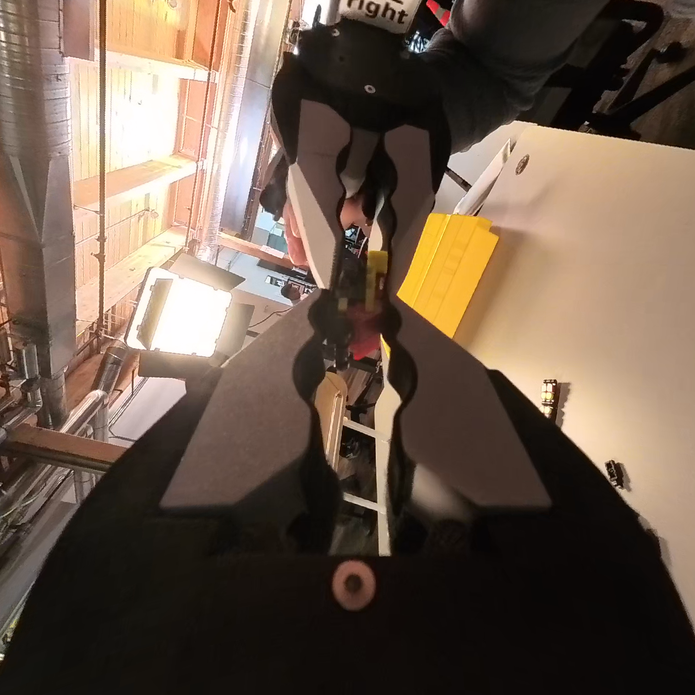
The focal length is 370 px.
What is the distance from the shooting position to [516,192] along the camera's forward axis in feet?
2.06

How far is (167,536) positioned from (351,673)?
3.5 cm

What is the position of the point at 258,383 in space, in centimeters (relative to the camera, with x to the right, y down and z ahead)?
(-2.1, 0.8, 9.1)

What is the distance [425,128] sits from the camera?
0.19 metres

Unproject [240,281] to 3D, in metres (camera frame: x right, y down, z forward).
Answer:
(-0.315, -0.200, 1.101)

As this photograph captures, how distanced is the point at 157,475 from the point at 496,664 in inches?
2.39

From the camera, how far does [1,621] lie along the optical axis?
302.3 cm

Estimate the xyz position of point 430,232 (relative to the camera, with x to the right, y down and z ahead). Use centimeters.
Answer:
(18.4, -25.5, 79.7)

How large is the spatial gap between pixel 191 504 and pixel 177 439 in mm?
16

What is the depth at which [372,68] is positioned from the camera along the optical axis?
0.19m

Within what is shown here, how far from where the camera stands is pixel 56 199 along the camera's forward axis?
2.33 metres

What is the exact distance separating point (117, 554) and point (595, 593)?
0.07 m

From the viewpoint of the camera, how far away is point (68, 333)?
9.753 ft

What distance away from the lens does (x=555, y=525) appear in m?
0.06

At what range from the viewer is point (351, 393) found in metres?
4.47

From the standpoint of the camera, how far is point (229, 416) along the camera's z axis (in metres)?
0.08
